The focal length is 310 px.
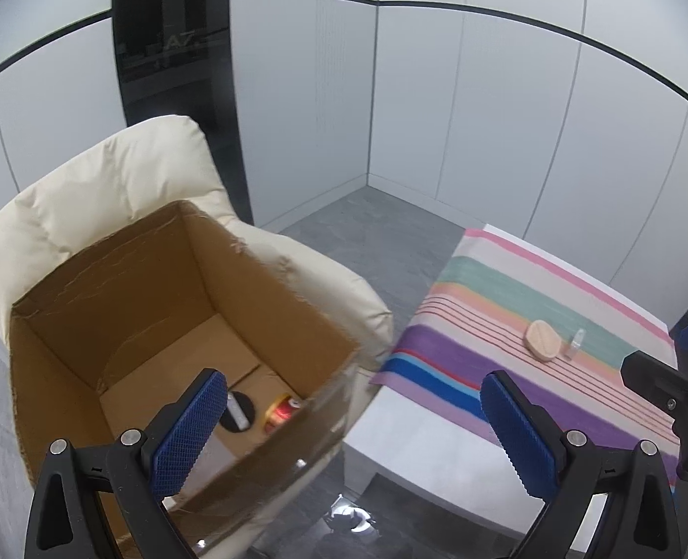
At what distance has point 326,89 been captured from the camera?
1.10 m

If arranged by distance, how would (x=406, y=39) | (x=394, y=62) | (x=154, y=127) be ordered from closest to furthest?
(x=154, y=127) < (x=406, y=39) < (x=394, y=62)

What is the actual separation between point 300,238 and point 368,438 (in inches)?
43.09

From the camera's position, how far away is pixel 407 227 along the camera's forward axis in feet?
4.53

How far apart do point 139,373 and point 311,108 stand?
44.30 inches

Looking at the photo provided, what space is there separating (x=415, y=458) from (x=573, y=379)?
0.905ft

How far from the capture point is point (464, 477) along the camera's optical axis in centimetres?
26.6

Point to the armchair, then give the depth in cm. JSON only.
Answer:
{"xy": [107, 179], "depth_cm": 38.0}

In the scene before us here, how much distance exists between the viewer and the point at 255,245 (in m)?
0.44

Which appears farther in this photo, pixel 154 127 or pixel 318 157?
pixel 318 157

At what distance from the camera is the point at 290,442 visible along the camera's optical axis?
0.629ft

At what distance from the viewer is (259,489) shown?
0.21 m

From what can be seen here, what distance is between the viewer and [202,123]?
2.630 ft

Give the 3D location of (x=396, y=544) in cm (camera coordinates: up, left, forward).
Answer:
(-62.6, -11.9, 50.6)

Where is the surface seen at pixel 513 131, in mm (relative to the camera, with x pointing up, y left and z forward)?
(592, -666, 966)

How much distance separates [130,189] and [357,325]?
44.5 cm

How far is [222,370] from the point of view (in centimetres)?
39.8

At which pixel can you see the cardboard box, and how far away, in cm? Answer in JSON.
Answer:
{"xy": [107, 307], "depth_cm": 31.3}
